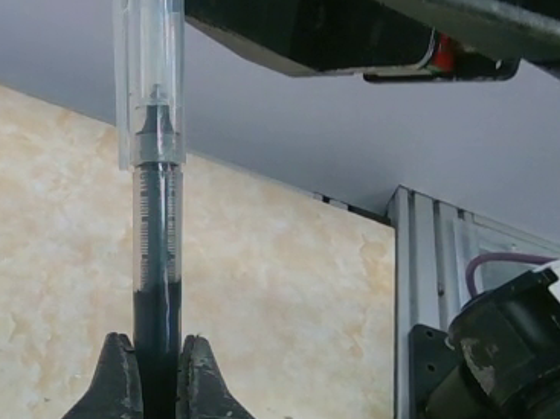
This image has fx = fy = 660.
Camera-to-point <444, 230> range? About 76.0 centimetres.
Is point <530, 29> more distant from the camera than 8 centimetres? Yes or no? Yes.
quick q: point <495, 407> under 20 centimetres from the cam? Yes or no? No.
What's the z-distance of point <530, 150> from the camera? About 74.8 centimetres.
